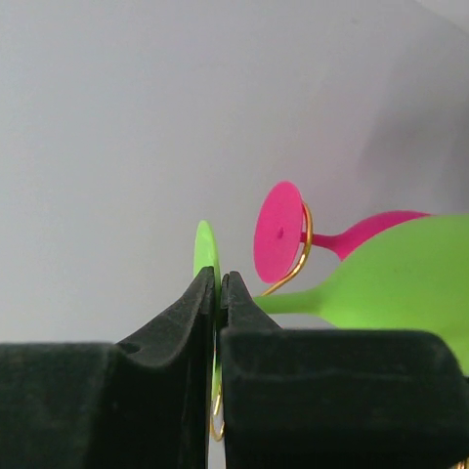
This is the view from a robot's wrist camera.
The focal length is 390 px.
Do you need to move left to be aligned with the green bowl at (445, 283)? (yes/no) no
